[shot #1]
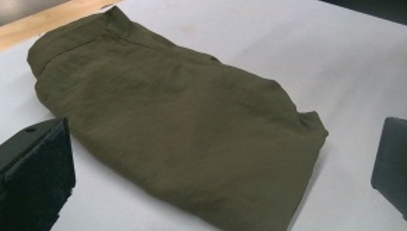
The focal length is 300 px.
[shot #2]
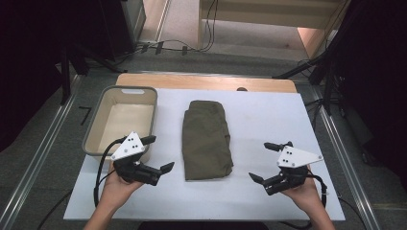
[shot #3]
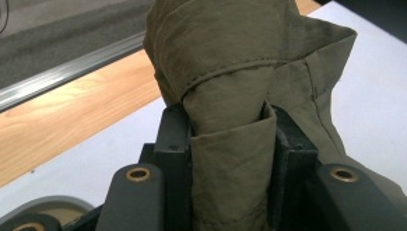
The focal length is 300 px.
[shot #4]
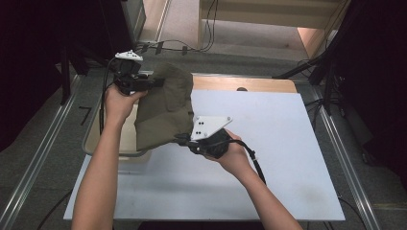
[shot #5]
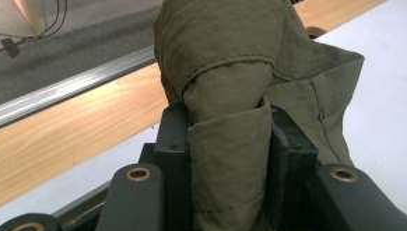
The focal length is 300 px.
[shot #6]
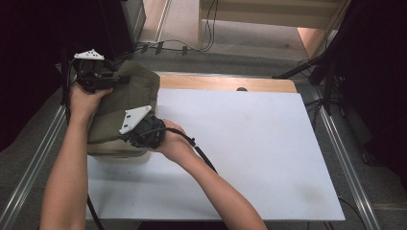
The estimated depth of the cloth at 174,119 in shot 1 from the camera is 10.6 inches.
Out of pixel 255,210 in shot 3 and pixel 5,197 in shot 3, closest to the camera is pixel 255,210 in shot 3.
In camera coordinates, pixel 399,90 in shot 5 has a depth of 17.0 inches.
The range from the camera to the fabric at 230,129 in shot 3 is 3.1 inches.
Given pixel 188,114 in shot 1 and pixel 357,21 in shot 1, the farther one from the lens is pixel 357,21 in shot 1.
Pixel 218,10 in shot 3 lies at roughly 3.4 inches from the camera.
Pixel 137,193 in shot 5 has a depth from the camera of 2.5 inches.
